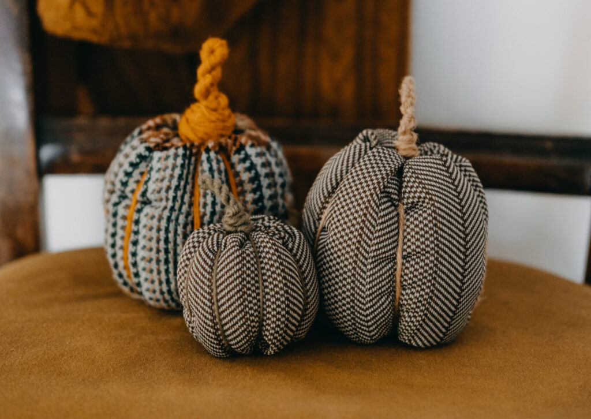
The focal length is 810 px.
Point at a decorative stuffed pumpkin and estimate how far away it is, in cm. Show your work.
Position in the image: (172, 182)
Opposite edges: (118, 281), (226, 45)
Size in the image = sqrt((226 - 118)^2 + (281 - 45)^2) = 260 px
True size ≈ 19.9 cm
Distance from the camera = focal length * true size / size in the image = 810 * 19.9 / 260 = 62.0 cm
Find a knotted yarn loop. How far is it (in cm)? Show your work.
Position in the image: (208, 99)
Opposite edges: (201, 143), (216, 38)
Size in the image = sqrt((216 - 201)^2 + (143 - 38)^2) = 106 px
True size ≈ 8.1 cm
Distance from the camera = focal length * true size / size in the image = 810 * 8.1 / 106 = 61.9 cm
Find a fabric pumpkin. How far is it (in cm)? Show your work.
Position in the image: (395, 226)
Opposite edges: (404, 79), (407, 342)
Size in the image = sqrt((407 - 404)^2 + (342 - 79)^2) = 263 px
True size ≈ 18.1 cm
Distance from the camera = focal length * true size / size in the image = 810 * 18.1 / 263 = 55.7 cm
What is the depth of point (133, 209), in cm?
61.3
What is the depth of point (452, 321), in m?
0.565
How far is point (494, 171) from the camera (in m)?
0.804
